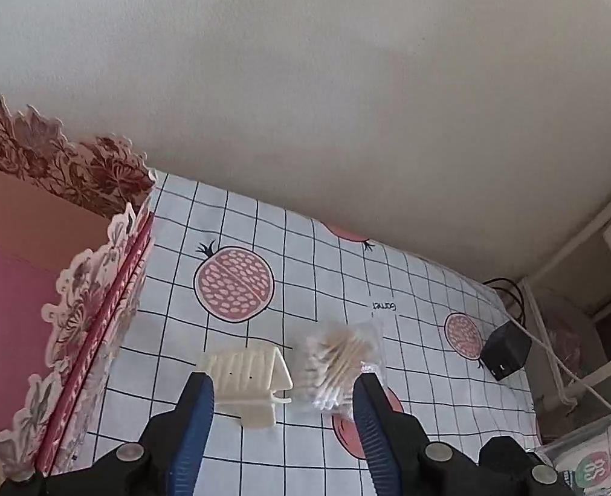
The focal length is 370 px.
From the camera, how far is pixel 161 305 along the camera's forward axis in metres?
0.234

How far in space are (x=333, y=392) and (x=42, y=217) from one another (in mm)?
209

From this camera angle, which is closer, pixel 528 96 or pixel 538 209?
pixel 528 96

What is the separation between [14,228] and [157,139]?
18.9cm

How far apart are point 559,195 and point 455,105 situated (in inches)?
7.71

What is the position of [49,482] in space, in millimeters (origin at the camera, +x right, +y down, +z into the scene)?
(-57, 51, 55)

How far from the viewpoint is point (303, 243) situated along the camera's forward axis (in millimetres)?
339

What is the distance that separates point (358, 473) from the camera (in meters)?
0.221

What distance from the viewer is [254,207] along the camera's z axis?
0.341m

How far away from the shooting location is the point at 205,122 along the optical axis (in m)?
0.328

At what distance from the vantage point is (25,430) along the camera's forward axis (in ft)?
0.246

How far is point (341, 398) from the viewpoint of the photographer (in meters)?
0.230

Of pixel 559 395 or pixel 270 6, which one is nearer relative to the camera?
pixel 270 6

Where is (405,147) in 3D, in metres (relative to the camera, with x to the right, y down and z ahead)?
(0.101, -0.101, 0.354)

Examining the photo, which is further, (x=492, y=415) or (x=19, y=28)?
(x=492, y=415)

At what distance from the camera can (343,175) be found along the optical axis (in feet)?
1.238

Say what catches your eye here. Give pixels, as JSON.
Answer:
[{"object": "clear container", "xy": [603, 470]}, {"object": "cream plastic clip", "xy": [249, 374]}]

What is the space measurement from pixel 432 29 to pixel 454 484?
325 mm
